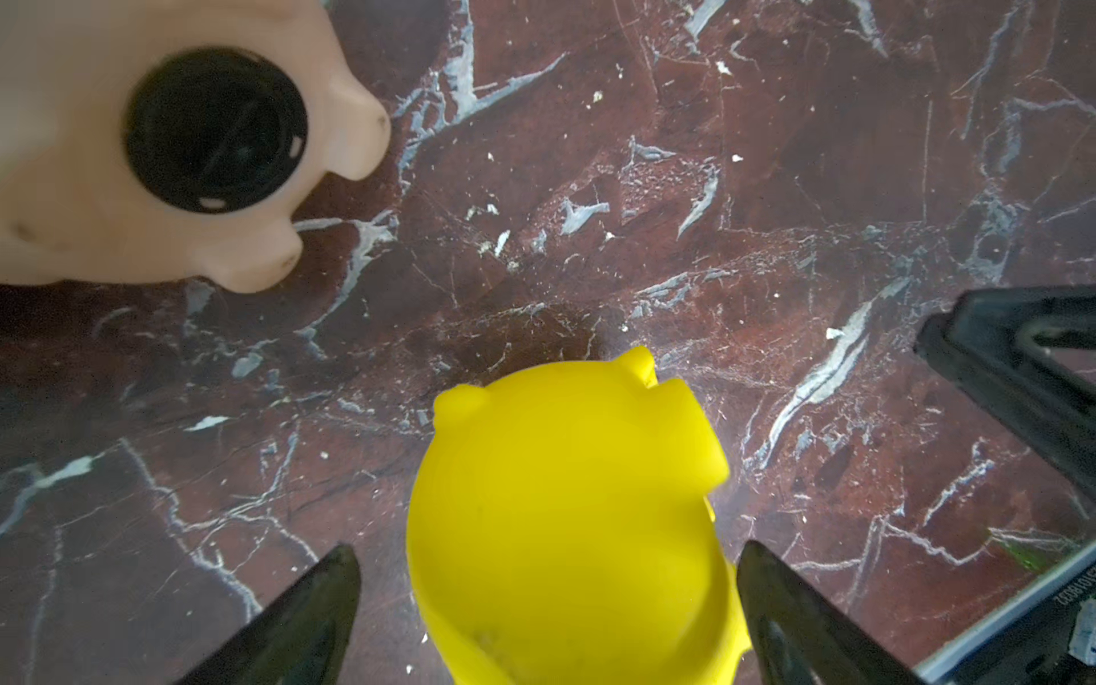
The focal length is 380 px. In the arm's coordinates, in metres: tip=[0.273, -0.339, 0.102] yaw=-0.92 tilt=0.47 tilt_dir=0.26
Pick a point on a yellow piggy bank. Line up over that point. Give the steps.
Yellow piggy bank: pixel (563, 491)
Spot straight below the gripper: (546, 558)
Error right in the picture ≈ 0.005 m
Error up in the picture ≈ 0.015 m
Picture right, in the arm's axes = (cos(yaw), sin(yaw)) = (cos(-0.92), sin(-0.92)) = (0.606, -0.796)
Picture up, in the arm's axes = (-sin(yaw), cos(yaw)) = (0.796, 0.606)
Move = error right × picture right + error up × picture up = 0.005 × (0.606, -0.796) + 0.015 × (0.796, 0.606) = (0.015, 0.005) m
Target = tip + move = (0.273, -0.339) + (0.015, 0.005) = (0.288, -0.334) m
Length of the move = √(0.015² + 0.005²) = 0.016 m
Already lined up (within 0.02 m)? 0.016 < 0.02, so yes
